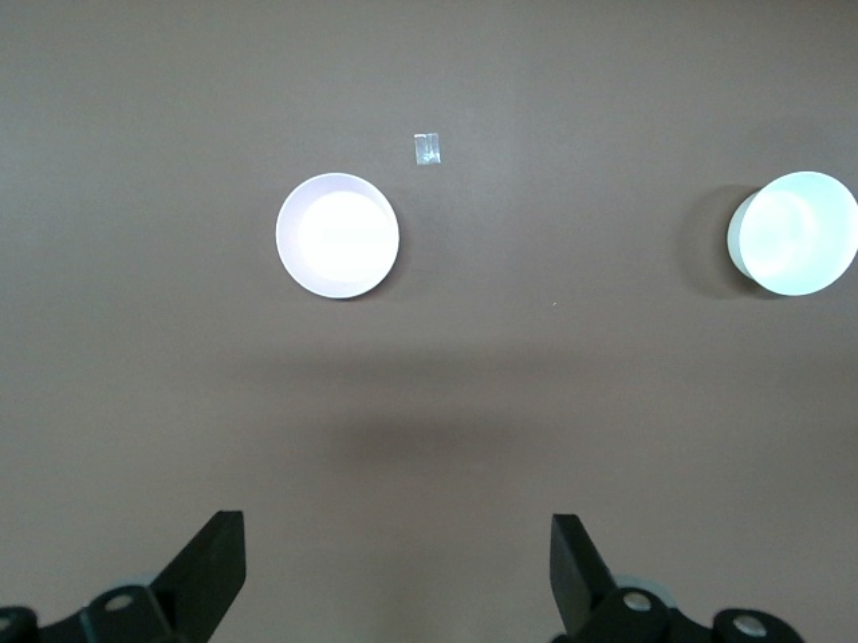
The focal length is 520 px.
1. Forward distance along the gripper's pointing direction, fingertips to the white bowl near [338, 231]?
about 0.387 m
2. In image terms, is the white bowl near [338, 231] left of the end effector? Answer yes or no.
yes
